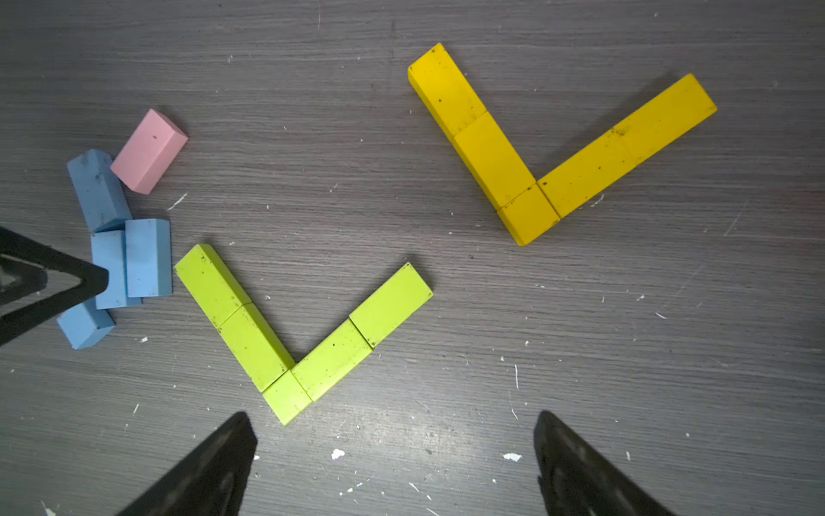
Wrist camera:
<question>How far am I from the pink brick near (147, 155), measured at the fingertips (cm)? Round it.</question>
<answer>The gap between the jaw tips and the pink brick near (147, 155) is about 29 cm.</answer>
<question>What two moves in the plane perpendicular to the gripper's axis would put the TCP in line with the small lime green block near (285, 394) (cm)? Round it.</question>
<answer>The sideways and vertical offset from the gripper's axis to the small lime green block near (285, 394) is 9 cm left and 10 cm down.</answer>
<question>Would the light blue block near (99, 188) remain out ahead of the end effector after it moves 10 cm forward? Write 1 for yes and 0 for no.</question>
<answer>1</answer>
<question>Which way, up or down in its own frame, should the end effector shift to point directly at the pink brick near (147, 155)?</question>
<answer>For pointing at the pink brick near (147, 155), the required vertical shift in the tool frame is up.</answer>
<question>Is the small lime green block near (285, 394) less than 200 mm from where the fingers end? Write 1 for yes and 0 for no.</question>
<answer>1</answer>
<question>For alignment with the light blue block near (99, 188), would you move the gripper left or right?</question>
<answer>From the hand's current position, the light blue block near (99, 188) is to the left.</answer>
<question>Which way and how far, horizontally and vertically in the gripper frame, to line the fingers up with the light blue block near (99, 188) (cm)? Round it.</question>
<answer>Aligning the claw with the light blue block near (99, 188) in the tool frame takes 26 cm left and 3 cm up.</answer>
